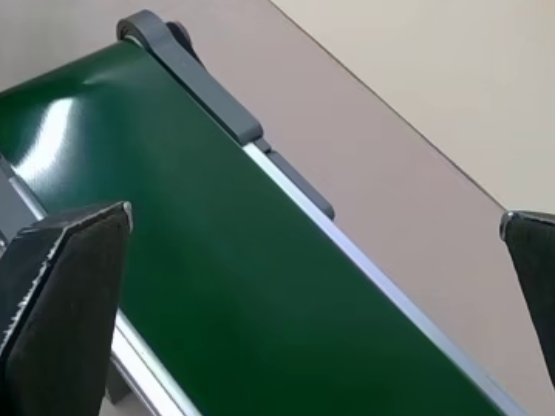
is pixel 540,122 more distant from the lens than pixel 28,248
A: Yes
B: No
A
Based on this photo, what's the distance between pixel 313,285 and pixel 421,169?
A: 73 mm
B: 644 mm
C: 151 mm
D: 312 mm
C
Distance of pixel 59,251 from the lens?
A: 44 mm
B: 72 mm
B
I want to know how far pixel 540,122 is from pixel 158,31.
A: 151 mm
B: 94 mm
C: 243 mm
C
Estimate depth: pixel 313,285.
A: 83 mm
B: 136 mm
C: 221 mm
C
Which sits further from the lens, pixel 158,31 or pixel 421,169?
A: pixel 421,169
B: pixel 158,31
A
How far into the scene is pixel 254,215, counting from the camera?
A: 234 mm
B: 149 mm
A
